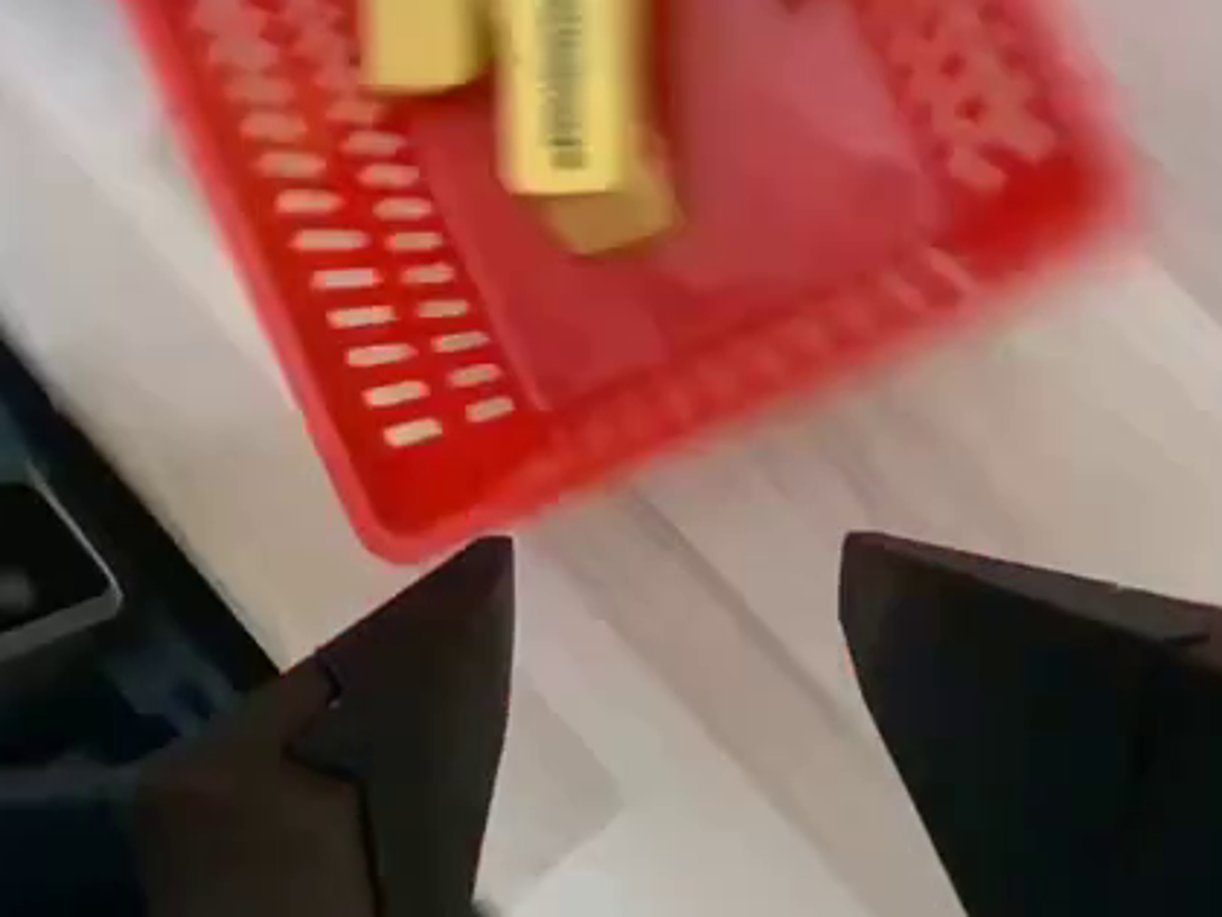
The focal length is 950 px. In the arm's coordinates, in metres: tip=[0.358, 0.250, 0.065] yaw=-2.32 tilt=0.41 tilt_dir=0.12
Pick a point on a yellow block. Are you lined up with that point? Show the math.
Yellow block: at (420, 13)
Spot straight below the gripper: (779, 480)
Gap right in the picture ≈ -0.066 m
Gap up in the picture ≈ 0.086 m
Picture right, in the arm's axes = (cos(yaw), sin(yaw)) = (cos(-2.32), sin(-2.32)) = (-0.681, -0.732)
Picture up, in the arm's axes = (-sin(yaw), cos(yaw)) = (0.732, -0.681)
Move = gap right × picture right + gap up × picture up = -0.066 × (-0.681, -0.732) + 0.086 × (0.732, -0.681) = (0.108, -0.010) m
Target = tip + move = (0.358, 0.250) + (0.108, -0.010) = (0.466, 0.240) m
Length of the move = √(0.108² + (-0.010)²) = 0.108 m
Lined up (within 0.02 m)? 0.108 ≥ 0.02, so no
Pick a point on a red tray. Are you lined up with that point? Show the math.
Red tray: at (408, 278)
Spot straight below the gripper: (779, 480)
Gap right in the picture ≈ -0.065 m
Gap up in the picture ≈ 0.036 m
Picture right, in the arm's axes = (cos(yaw), sin(yaw)) = (cos(-2.32), sin(-2.32)) = (-0.681, -0.732)
Picture up, in the arm's axes = (-sin(yaw), cos(yaw)) = (0.732, -0.681)
Move = gap right × picture right + gap up × picture up = -0.065 × (-0.681, -0.732) + 0.036 × (0.732, -0.681) = (0.071, 0.023) m
Target = tip + move = (0.358, 0.250) + (0.071, 0.023) = (0.429, 0.273) m
Length of the move = √(0.071² + 0.023²) = 0.075 m
Lined up (within 0.02 m)? 0.075 ≥ 0.02, so no
